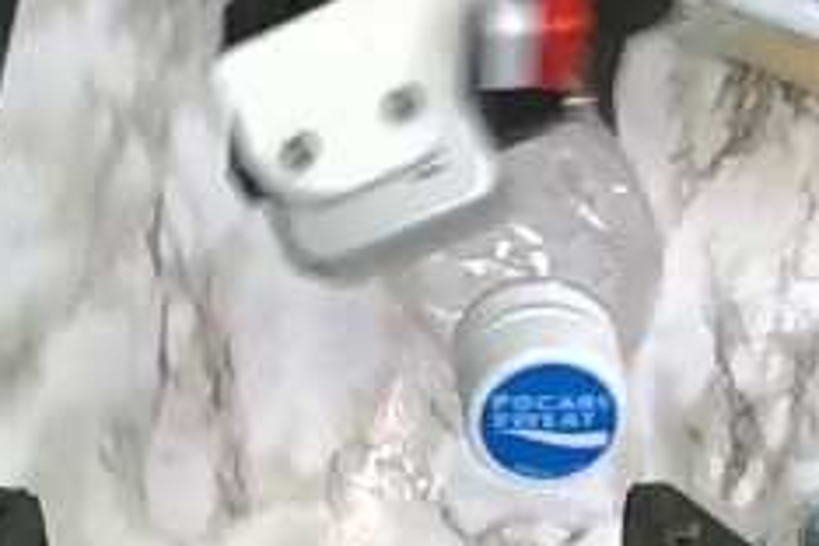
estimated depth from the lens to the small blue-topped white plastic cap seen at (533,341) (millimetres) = 245
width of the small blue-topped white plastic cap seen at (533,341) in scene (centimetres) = 3
